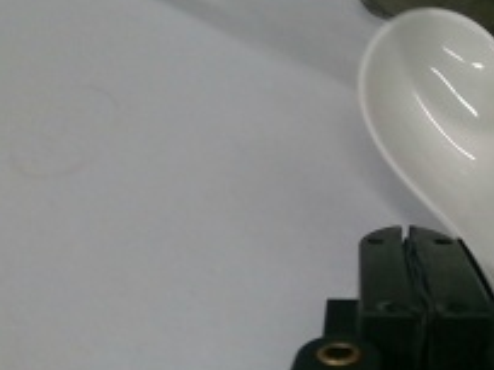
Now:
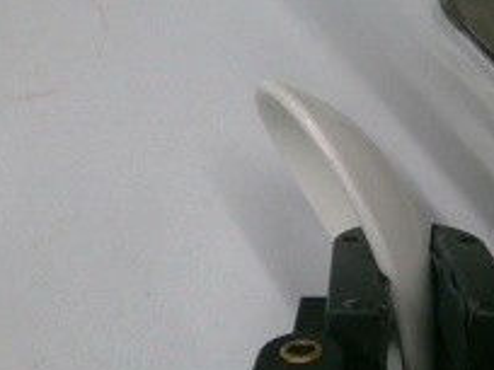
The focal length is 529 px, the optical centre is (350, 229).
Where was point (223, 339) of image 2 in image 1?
[281, 284]
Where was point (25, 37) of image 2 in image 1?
[56, 130]
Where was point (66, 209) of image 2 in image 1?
[127, 236]
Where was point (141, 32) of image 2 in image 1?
[145, 98]
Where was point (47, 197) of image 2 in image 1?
[109, 232]
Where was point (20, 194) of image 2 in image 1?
[88, 238]
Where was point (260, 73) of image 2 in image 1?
[245, 96]
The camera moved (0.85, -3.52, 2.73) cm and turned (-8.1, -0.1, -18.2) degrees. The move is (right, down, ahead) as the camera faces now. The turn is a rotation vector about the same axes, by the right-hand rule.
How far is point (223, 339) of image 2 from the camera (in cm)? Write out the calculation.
Same point in image 1: (281, 284)
Lens distortion: small
Corrected for the turn = (281, 284) rotated by (8.1, 0.1, 18.2) degrees = (280, 186)
Shift in y = 186 - 339 = -153 px
Pixels from centre = 186 - 229 = -43 px
Depth = (focal length * move down - pixels from centre * move ahead) / shift = (529 * (-3.52) - (-43) * 2.73) / (-153) = (-1862.08 - (-117.39)) / (-153) = -1744.69 / (-153) = 11.4 cm
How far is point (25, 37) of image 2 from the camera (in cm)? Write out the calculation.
Same point in image 1: (56, 130)
Lens distortion: small
Corrected for the turn = (56, 130) rotated by (8.1, 0.1, 18.2) degrees = (102, -42)
Shift in y = -42 - 37 = -79 px
Pixels from centre = -42 - 229 = -271 px
Depth = (focal length * move down - pixels from centre * move ahead) / shift = (529 * (-3.52) - (-271) * 2.73) / (-79) = (-1862.08 - (-739.83)) / (-79) = -1122.25 / (-79) = 14.2 cm
